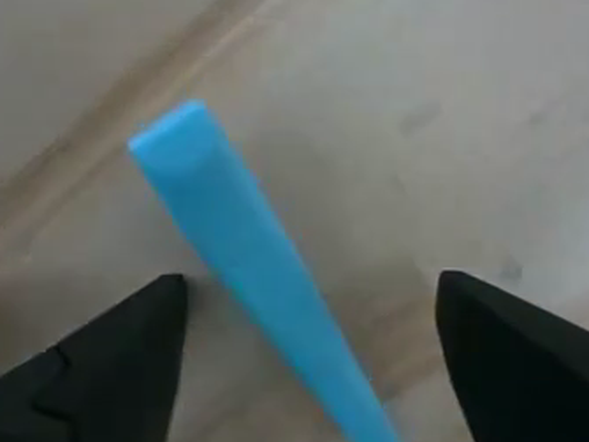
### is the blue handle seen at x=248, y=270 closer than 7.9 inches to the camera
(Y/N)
Y

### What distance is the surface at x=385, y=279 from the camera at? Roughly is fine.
about 5 inches

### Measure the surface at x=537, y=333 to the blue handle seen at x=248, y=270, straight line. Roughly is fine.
about 2 inches

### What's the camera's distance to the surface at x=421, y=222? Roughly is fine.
about 5 inches

